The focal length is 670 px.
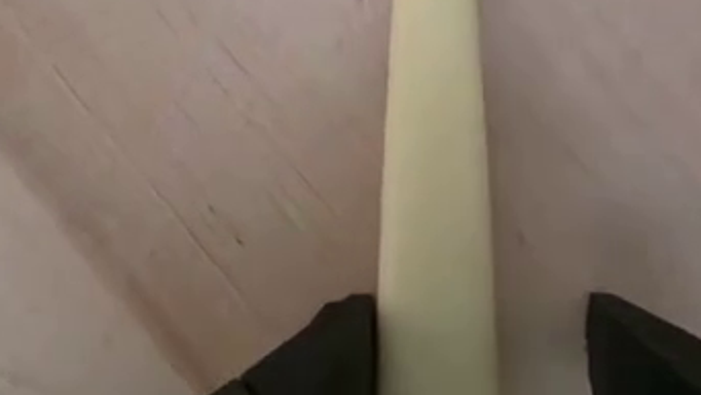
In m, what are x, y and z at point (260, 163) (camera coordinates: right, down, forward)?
(-0.014, -0.005, 0.108)

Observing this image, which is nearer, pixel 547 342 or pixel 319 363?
pixel 319 363

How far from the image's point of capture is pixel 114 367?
115mm

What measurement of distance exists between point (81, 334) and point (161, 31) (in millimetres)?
52

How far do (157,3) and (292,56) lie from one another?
2.3cm

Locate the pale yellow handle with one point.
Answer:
(434, 375)

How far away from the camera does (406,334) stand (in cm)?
9.4

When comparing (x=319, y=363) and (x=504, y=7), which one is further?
(x=504, y=7)

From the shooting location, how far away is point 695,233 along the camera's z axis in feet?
0.33

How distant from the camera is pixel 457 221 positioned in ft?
0.30

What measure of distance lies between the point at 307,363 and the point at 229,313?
0.114 ft

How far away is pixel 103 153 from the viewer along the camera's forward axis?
0.367 feet

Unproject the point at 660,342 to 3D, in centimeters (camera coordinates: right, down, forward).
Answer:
(3.9, 1.8, 7.9)

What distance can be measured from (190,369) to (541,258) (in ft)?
0.20

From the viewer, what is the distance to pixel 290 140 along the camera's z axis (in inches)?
4.23

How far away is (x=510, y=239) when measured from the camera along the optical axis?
10.4 cm

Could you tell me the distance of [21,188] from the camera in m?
0.12
